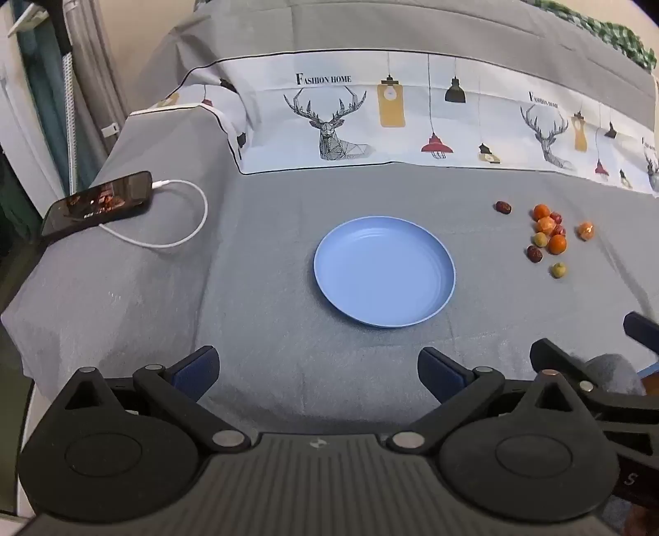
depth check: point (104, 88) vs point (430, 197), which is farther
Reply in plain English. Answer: Of point (104, 88) and point (430, 197), the camera is farther from point (104, 88).
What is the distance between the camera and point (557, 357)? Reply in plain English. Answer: Point (557, 357) is at a depth of 4.4 inches.
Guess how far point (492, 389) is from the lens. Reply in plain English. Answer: From the look of it, point (492, 389) is 3.1 inches from the camera.
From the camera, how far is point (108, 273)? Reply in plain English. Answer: In camera coordinates, point (108, 273) has a depth of 10.1 inches.
